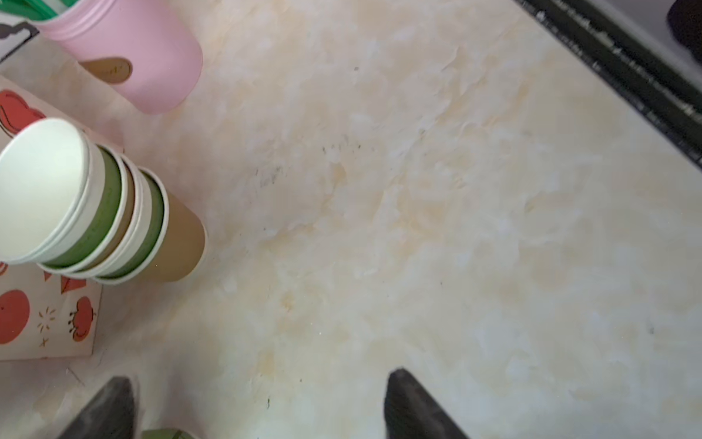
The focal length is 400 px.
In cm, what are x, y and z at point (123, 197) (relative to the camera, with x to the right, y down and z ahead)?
(-14.7, -1.2, 23.0)

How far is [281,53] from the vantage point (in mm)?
400

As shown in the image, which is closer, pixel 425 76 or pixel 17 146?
pixel 17 146

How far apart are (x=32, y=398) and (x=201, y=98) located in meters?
0.336

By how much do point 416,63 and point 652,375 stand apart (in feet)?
0.844

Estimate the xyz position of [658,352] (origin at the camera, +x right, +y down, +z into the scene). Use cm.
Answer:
(17.8, 7.2, 30.2)

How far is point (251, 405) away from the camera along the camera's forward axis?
12.86 inches

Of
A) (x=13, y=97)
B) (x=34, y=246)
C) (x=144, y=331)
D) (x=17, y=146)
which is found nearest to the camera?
(x=34, y=246)

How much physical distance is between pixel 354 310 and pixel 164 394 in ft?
0.593

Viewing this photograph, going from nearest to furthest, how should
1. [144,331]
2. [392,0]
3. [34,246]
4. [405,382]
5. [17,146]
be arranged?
[405,382] → [34,246] → [17,146] → [144,331] → [392,0]

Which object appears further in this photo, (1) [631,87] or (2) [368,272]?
(1) [631,87]

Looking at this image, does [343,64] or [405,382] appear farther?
[343,64]

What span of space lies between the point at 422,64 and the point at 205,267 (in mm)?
265

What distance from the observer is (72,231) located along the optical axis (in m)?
0.201

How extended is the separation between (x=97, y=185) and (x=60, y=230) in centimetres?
3.2

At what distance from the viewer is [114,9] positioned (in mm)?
286

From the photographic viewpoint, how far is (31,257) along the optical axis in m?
0.195

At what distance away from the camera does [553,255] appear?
1.054 ft

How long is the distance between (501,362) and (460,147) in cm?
15.0

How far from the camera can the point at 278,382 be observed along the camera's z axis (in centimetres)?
32.8

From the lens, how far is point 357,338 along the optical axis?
327 mm

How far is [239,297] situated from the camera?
1.142 ft

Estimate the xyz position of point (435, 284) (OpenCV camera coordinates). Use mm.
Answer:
(58, 43, 328)
